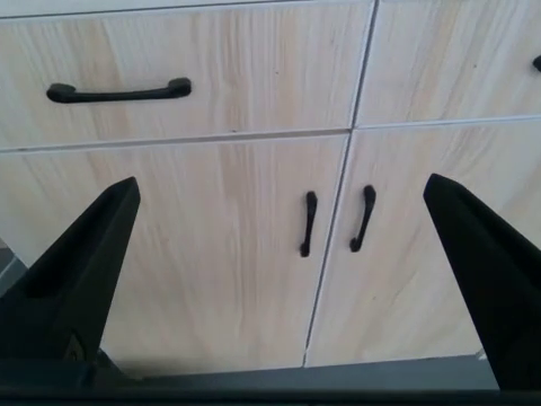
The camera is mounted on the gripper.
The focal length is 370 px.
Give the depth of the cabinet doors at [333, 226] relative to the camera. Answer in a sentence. As far as I can tell, the cabinet doors at [333, 226] are 57.6 centimeters from the camera.
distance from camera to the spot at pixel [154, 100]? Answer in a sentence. The spot at pixel [154, 100] sits 35.9 centimeters from the camera.
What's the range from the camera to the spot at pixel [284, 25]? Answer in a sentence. The camera sees the spot at pixel [284, 25] at a depth of 31.7 centimeters.
